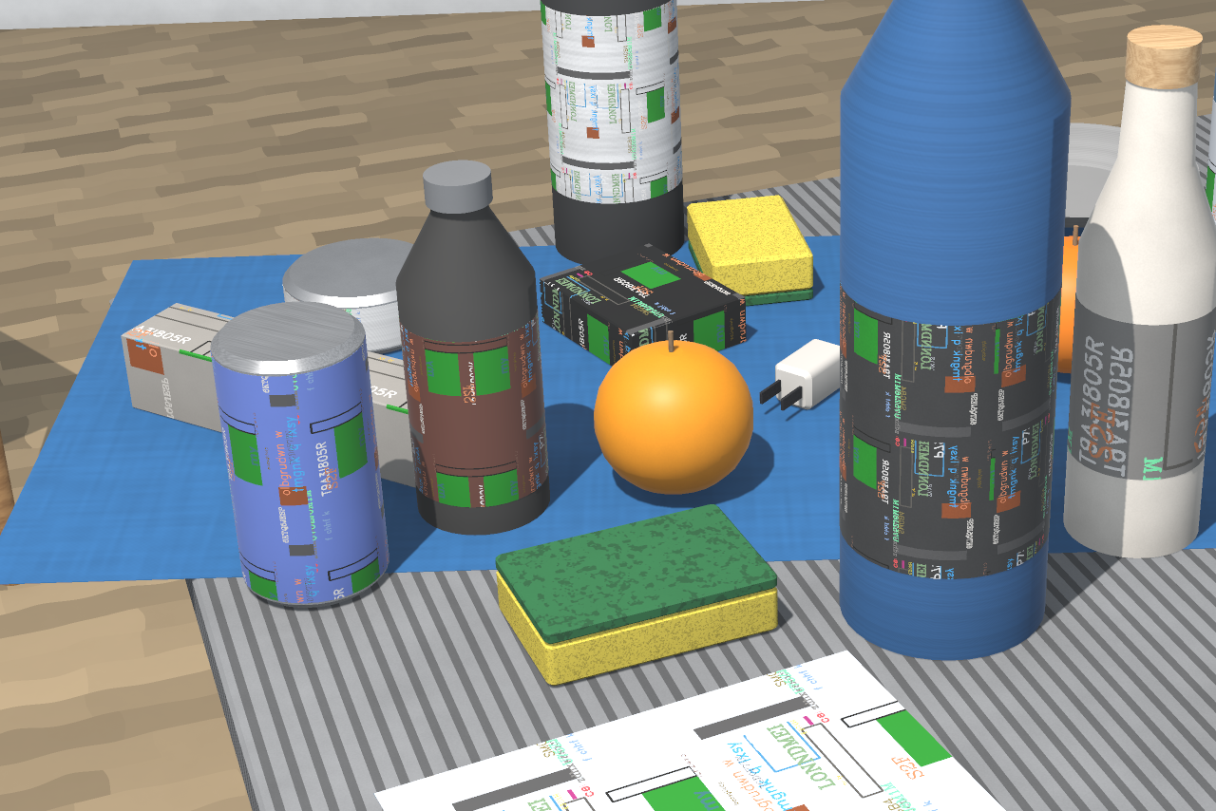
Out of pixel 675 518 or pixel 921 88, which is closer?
pixel 921 88

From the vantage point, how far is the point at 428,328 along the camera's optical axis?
1.017m

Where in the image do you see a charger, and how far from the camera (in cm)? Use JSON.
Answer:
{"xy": [806, 376], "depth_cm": 114.4}

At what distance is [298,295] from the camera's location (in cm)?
122.6

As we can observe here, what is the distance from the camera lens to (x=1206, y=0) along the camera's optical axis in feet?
11.597

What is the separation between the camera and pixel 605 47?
1253 mm

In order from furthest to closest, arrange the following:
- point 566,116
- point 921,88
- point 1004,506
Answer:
point 566,116 → point 1004,506 → point 921,88

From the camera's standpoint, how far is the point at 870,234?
883 millimetres

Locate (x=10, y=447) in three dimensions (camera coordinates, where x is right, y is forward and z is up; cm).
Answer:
(-63.2, 243.4, -4.5)

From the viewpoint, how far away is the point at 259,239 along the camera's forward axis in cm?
289.0

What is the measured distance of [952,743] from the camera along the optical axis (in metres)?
0.906

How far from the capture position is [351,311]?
121.4 centimetres

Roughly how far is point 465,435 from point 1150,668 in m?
0.316

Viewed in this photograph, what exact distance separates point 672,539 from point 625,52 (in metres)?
0.361

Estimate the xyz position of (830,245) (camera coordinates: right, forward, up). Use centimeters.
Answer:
(12.9, 133.0, 9.3)

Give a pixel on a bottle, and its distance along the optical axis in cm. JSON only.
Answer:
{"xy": [1145, 319], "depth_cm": 96.4}

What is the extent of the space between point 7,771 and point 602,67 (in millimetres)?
970

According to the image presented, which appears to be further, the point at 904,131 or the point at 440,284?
the point at 440,284

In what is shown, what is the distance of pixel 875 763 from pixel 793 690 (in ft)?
0.186
